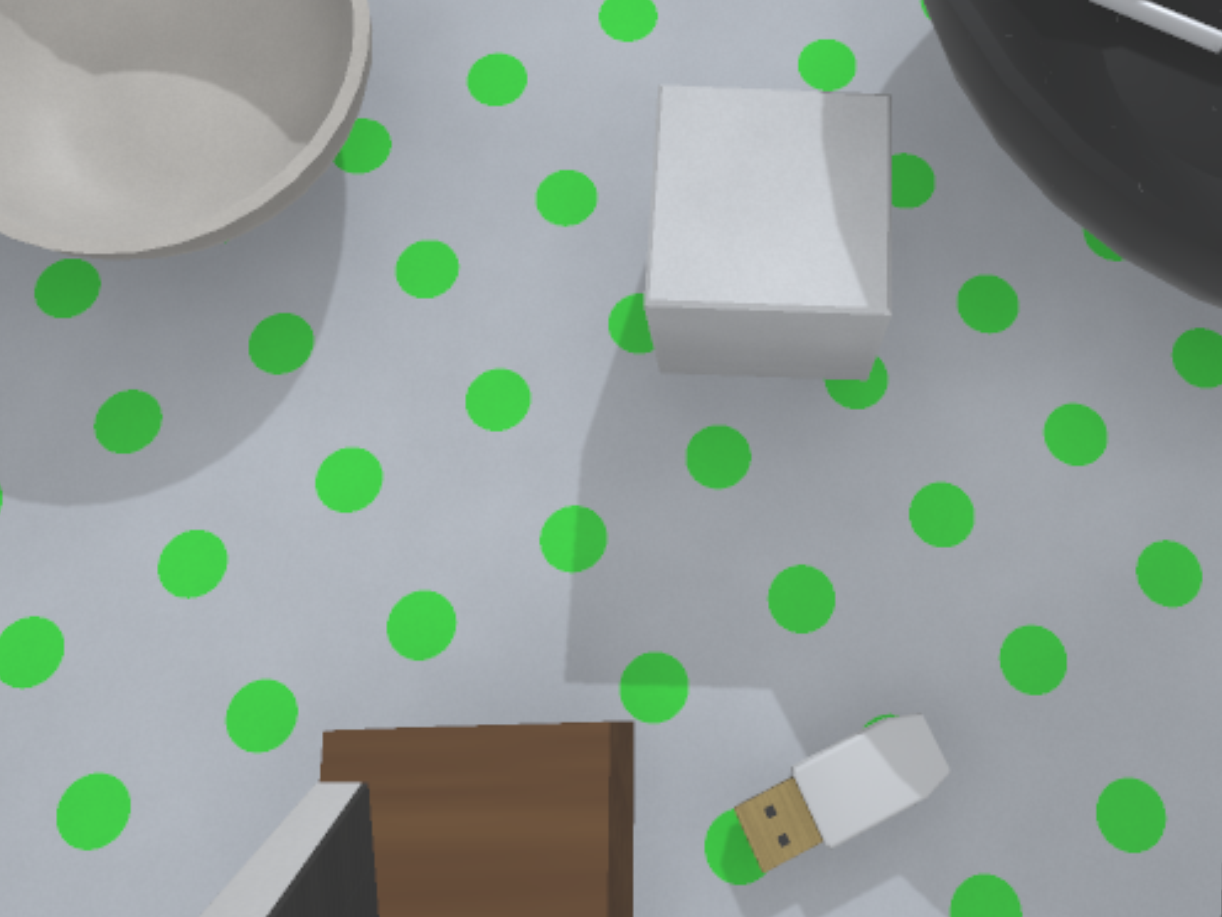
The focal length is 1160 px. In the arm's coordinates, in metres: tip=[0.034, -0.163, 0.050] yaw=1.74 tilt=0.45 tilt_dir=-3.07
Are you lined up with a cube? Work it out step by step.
Cube: at (498, 839)
Going straight down, the gripper lands at: (781, 814)
Offset right in the image ≈ -0.043 m
Offset up in the image ≈ 0.000 m
Image right, in the arm's axes = (cos(yaw), sin(yaw)) = (cos(1.74), sin(1.74)) = (-0.168, 0.986)
Image up, in the arm's axes = (-sin(yaw), cos(yaw)) = (-0.986, -0.168)
Move = offset right × image right + offset up × image up = -0.043 × (-0.168, 0.986) + 0.000 × (-0.986, -0.168) = (0.007, -0.042) m
New position = tip + move = (0.034, -0.163) + (0.007, -0.042) = (0.041, -0.205) m
Length of the move = √(0.007² + (-0.042)²) = 0.043 m
Lined up (within 0.02 m)? 0.043 ≥ 0.02, so no
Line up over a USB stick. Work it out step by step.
USB stick: at (843, 790)
Going straight down, the gripper lands at: (781, 814)
Offset right in the image ≈ 0.011 m
Offset up in the image ≈ 0.004 m
Image right, in the arm's axes = (cos(yaw), sin(yaw)) = (cos(1.74), sin(1.74)) = (-0.168, 0.986)
Image up, in the arm's axes = (-sin(yaw), cos(yaw)) = (-0.986, -0.168)
Move = offset right × image right + offset up × image up = 0.011 × (-0.168, 0.986) + 0.004 × (-0.986, -0.168) = (-0.006, 0.010) m
New position = tip + move = (0.034, -0.163) + (-0.006, 0.010) = (0.028, -0.153) m
Length of the move = √((-0.006)² + 0.010²) = 0.012 m
Lined up before the move (within 0.02 m)? 0.012 < 0.02, so yes
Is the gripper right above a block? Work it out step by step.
Block: at (769, 232)
Going straight down, the gripper lands at: (781, 814)
Offset right in the image ≈ -0.002 m
Offset up in the image ≈ 0.097 m
Image right, in the arm's axes = (cos(yaw), sin(yaw)) = (cos(1.74), sin(1.74)) = (-0.168, 0.986)
Image up, in the arm's axes = (-sin(yaw), cos(yaw)) = (-0.986, -0.168)
Move = offset right × image right + offset up × image up = -0.002 × (-0.168, 0.986) + 0.097 × (-0.986, -0.168) = (-0.095, -0.018) m
New position = tip + move = (0.034, -0.163) + (-0.095, -0.018) = (-0.061, -0.181) m
Length of the move = √((-0.095)² + (-0.018)²) = 0.097 m
Lined up (within 0.02 m)? 0.097 ≥ 0.02, so no
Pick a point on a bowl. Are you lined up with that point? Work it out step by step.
Bowl: at (166, 52)
Going straight down, the gripper lands at: (781, 814)
Offset right in the image ≈ -0.129 m
Offset up in the image ≈ 0.154 m
Image right, in the arm's axes = (cos(yaw), sin(yaw)) = (cos(1.74), sin(1.74)) = (-0.168, 0.986)
Image up, in the arm's axes = (-sin(yaw), cos(yaw)) = (-0.986, -0.168)
Move = offset right × image right + offset up × image up = -0.129 × (-0.168, 0.986) + 0.154 × (-0.986, -0.168) = (-0.130, -0.153) m
New position = tip + move = (0.034, -0.163) + (-0.130, -0.153) = (-0.096, -0.316) m
Length of the move = √((-0.130)² + (-0.153)²) = 0.201 m
Lined up (within 0.02 m)? 0.201 ≥ 0.02, so no
